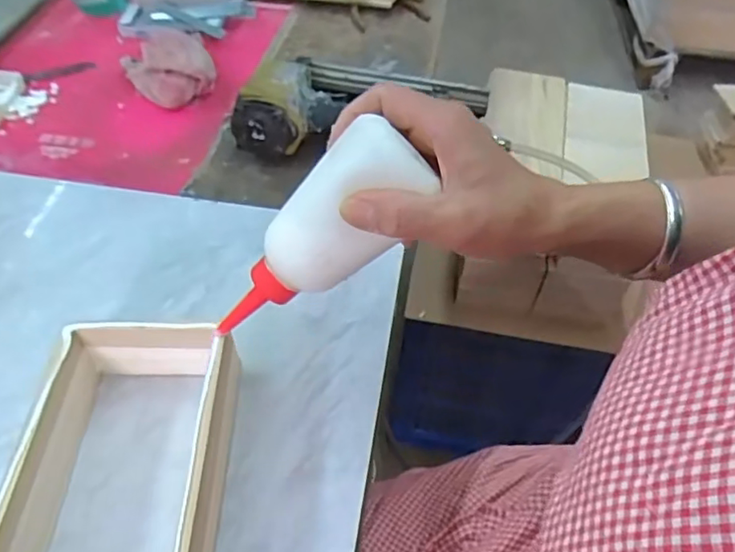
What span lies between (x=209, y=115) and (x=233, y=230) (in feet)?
0.649

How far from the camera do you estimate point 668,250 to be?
0.332 m

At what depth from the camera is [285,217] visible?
32.0 centimetres

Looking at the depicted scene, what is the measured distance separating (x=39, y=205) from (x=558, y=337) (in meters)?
0.612

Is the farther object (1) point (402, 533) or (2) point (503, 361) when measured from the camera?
(2) point (503, 361)

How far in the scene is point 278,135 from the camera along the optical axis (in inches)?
21.01

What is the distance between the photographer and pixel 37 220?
0.483 meters

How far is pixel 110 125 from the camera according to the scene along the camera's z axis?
2.013ft

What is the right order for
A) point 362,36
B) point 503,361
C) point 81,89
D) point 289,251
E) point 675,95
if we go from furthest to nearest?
point 675,95
point 503,361
point 362,36
point 81,89
point 289,251

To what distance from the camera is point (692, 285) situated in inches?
7.74

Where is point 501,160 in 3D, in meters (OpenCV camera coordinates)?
(0.072, -0.062, 0.313)

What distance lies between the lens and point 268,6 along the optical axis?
0.792 meters

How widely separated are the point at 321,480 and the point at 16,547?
17.2cm

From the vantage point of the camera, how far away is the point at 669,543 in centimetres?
14.1

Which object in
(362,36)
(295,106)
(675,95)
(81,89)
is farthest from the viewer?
(675,95)

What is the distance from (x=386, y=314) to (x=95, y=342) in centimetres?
19.9

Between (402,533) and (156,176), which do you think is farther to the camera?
(156,176)

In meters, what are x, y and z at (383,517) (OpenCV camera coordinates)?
(0.012, 0.178, 0.432)

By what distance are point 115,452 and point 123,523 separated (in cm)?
4.5

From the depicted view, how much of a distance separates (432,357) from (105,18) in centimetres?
62.7

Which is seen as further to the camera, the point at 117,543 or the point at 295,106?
the point at 295,106

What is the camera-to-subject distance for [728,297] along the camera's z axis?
0.174 metres

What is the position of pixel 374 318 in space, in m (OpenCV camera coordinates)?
(0.005, 0.032, 0.440)
